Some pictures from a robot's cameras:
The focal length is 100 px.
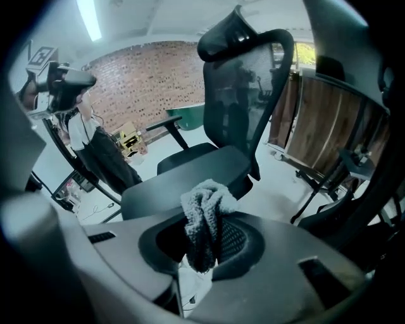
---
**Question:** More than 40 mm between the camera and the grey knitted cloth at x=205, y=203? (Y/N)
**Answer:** Y

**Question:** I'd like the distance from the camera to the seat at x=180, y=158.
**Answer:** 686 mm

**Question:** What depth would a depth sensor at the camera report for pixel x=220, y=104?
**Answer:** 412 mm

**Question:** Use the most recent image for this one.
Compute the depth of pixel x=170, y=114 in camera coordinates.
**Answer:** 2579 mm

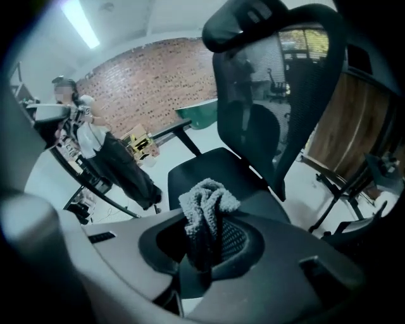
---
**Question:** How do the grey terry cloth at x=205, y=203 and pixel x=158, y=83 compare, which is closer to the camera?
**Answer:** the grey terry cloth at x=205, y=203

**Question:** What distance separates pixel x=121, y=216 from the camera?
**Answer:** 1224 mm

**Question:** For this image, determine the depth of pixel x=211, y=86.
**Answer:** 2807 mm

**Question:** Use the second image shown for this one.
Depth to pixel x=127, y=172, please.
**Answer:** 889 mm

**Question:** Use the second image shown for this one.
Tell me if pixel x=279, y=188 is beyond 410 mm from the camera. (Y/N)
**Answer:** N

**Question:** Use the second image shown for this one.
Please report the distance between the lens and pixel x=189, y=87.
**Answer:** 2463 mm

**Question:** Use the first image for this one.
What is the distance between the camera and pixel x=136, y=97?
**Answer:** 1901 mm

